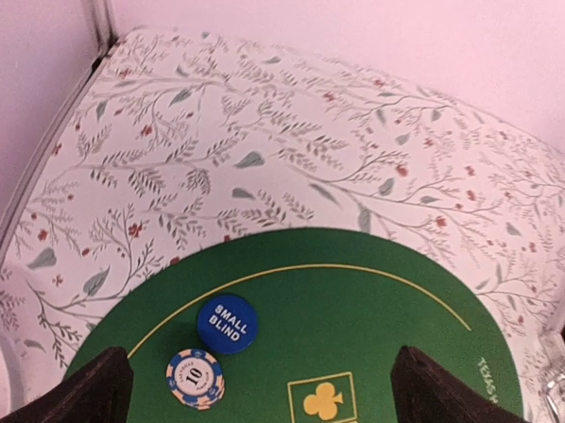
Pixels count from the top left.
Q1. Should the hand be moved left or right to match up with the blue disc at (227,322)? Tell me briefly.
A1. Should be left.

Q2. At what distance from the camera does the blue disc at (227,322) appear? Tell me briefly.
A2. Estimated at 9.7 inches.

